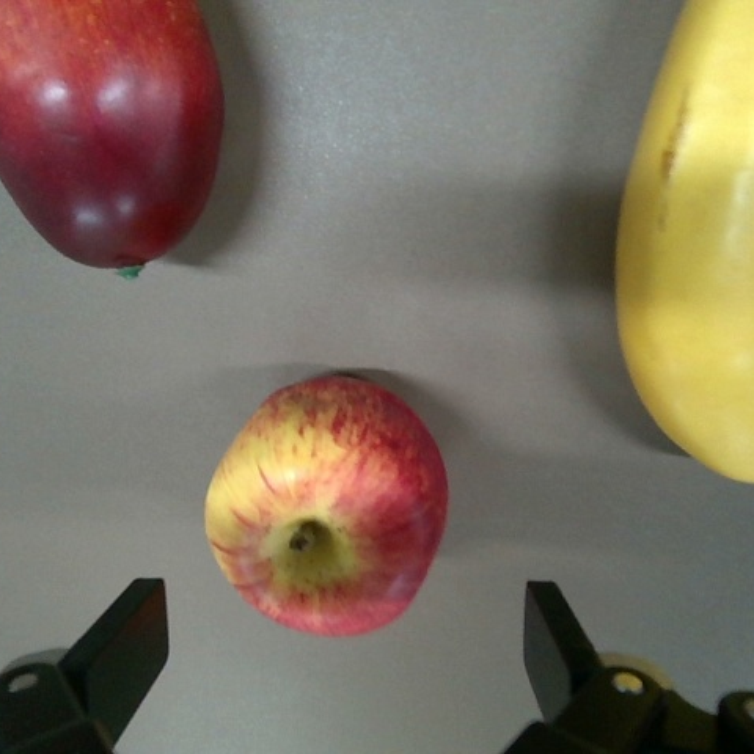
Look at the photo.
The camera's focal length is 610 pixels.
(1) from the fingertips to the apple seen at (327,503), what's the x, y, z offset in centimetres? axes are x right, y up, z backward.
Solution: (-0.5, 3.0, 0.1)
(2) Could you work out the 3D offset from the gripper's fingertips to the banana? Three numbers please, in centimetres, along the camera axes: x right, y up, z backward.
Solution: (9.5, 13.5, 2.5)
